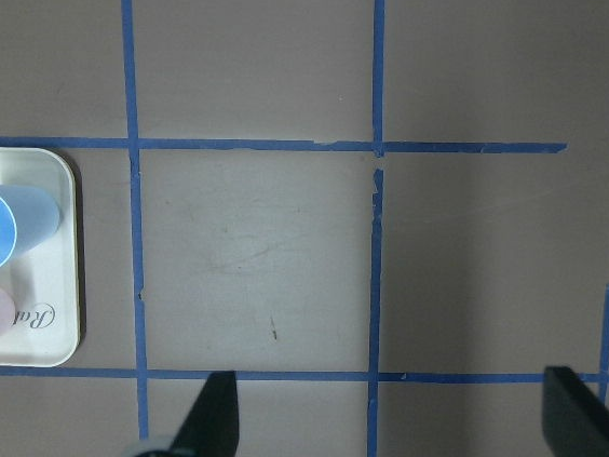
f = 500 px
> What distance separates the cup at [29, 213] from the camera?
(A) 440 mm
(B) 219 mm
A
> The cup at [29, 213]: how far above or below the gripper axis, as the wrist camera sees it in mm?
14 mm up
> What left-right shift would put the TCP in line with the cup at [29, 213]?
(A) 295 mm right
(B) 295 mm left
B
